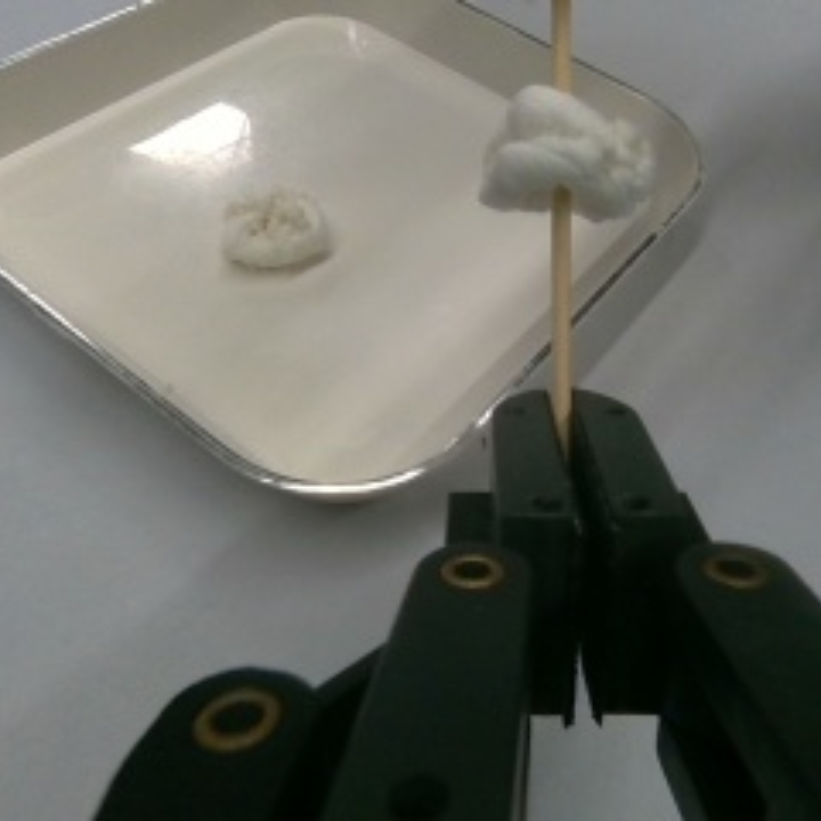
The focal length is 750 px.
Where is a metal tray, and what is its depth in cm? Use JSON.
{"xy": [340, 367], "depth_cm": 16.1}
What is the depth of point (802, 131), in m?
0.237
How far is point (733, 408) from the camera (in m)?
0.170
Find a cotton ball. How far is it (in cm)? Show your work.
Position in the image: (275, 227)
Edges: (222, 243), (322, 218)
Size in the image = √((322 − 222)² + (243 − 218)²) = 103 px
Physical size ≈ 2.3 cm
Distance = focal length × physical size / size in the image = 750 × 2.3 / 103 = 16.7 cm
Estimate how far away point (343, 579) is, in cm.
13.7
